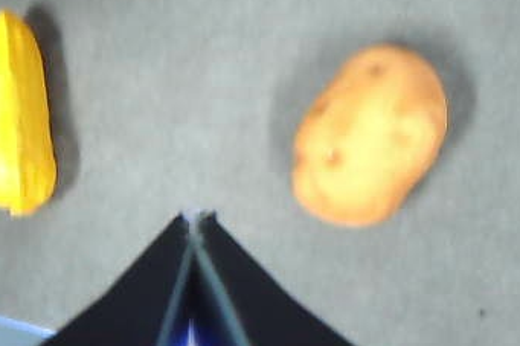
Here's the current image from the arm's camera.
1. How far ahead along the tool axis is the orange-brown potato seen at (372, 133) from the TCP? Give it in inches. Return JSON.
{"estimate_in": 7.0}
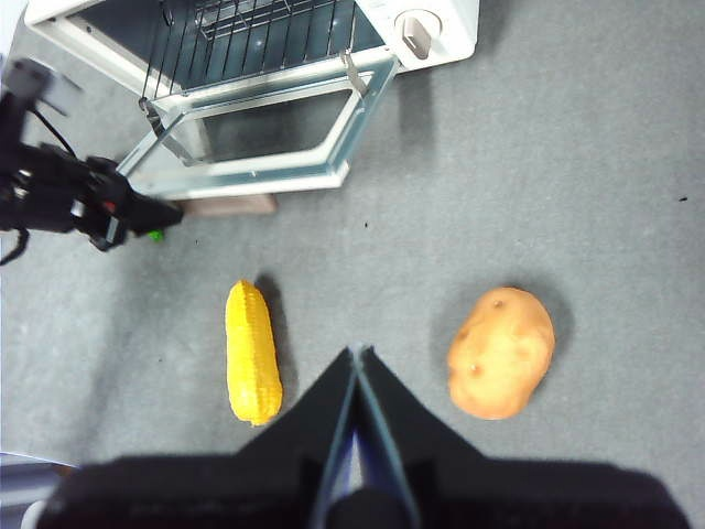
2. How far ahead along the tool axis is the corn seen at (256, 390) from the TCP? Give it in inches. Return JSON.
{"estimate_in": 9.7}
